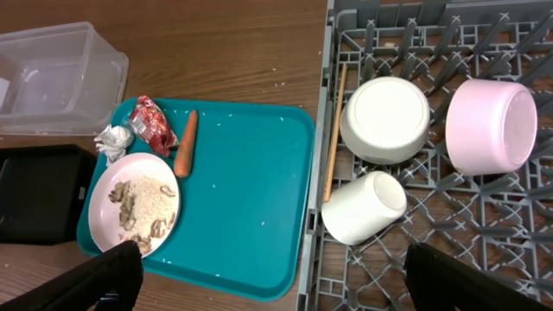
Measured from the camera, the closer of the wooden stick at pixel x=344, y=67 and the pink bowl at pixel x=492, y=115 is the pink bowl.
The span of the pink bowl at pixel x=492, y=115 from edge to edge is 10 cm.
